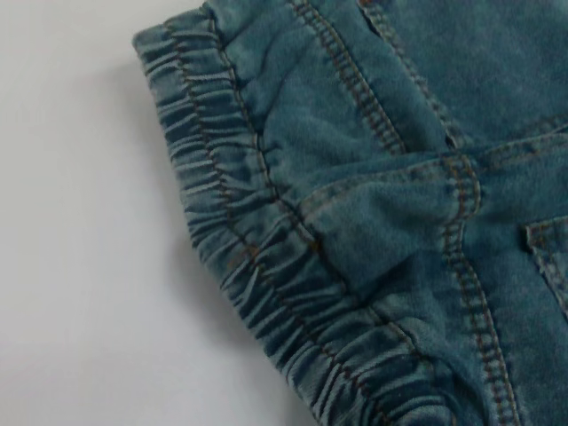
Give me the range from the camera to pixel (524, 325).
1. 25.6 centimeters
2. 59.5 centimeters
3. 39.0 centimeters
1
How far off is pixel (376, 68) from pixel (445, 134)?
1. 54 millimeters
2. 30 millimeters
1
